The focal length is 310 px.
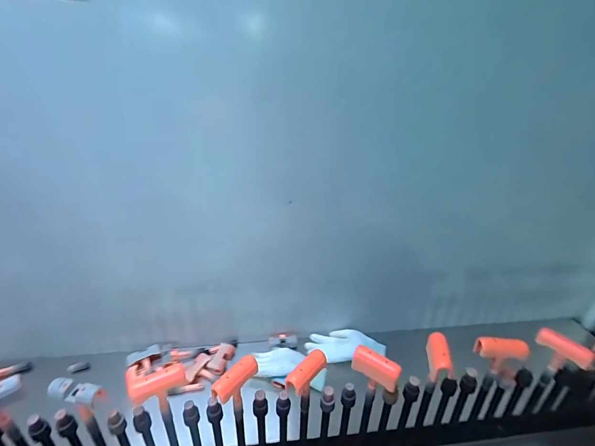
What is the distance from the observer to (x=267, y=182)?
816 mm

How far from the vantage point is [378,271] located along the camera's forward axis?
2.824 ft

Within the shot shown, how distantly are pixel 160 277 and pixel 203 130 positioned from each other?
1.299 feet

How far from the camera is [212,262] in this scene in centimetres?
84.7

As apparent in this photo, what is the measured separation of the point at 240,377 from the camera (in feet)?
1.597

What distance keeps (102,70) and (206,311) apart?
62.3cm

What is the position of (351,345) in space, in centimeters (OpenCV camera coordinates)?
(13.7, 31.2, 80.3)

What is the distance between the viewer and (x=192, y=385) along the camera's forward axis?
0.745 meters

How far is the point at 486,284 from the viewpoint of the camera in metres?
0.850

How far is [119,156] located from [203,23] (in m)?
0.367

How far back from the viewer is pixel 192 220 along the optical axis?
826 millimetres

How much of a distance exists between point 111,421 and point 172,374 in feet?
0.455

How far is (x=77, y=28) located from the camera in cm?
64.8

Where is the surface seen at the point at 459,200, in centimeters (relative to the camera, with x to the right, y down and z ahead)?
(38.6, -5.4, 74.9)

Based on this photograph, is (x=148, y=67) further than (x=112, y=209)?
No

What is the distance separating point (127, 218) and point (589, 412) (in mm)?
1174

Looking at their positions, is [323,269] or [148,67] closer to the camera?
[148,67]

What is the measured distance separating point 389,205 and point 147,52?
66.2cm

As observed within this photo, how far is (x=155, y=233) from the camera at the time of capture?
817mm

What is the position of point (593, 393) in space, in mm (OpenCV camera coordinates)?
(634, 364, 673)
